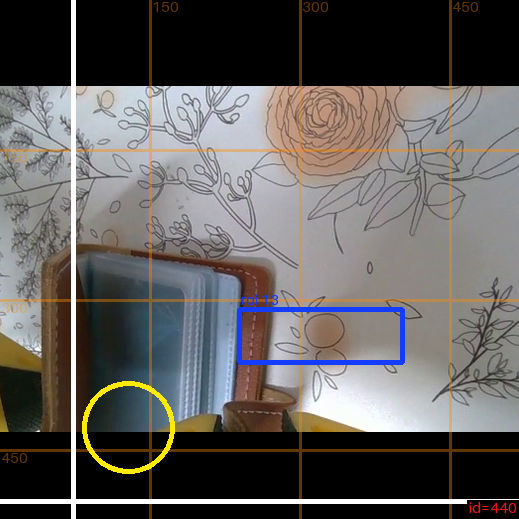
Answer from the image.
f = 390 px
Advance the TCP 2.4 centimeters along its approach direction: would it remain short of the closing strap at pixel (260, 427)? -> No.
